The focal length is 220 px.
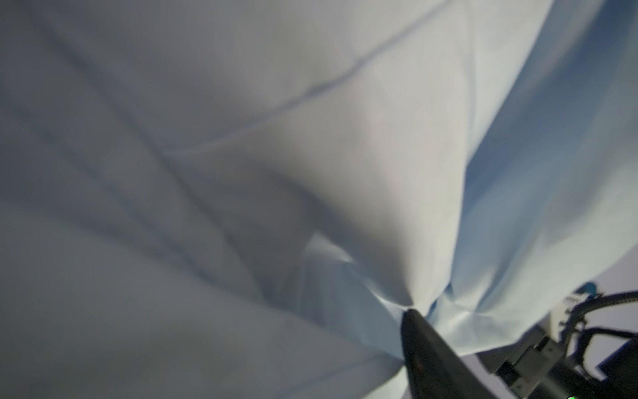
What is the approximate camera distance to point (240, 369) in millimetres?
88

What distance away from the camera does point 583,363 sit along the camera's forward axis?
23.3 centimetres

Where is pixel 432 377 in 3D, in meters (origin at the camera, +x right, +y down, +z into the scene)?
(0.037, 0.057, 0.075)

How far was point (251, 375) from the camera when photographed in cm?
8.6

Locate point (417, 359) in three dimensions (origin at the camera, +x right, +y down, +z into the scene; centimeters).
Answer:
(3.5, 5.6, 8.2)

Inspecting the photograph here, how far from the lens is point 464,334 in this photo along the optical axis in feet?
0.724

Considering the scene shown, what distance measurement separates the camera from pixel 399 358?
94 mm

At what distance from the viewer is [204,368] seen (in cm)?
6.3

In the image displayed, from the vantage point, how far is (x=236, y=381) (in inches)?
3.34

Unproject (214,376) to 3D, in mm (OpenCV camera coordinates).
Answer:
(-31, 48, 63)

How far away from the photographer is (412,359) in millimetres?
81

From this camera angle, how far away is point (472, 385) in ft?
0.215

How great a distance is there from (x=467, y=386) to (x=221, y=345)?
0.244 ft
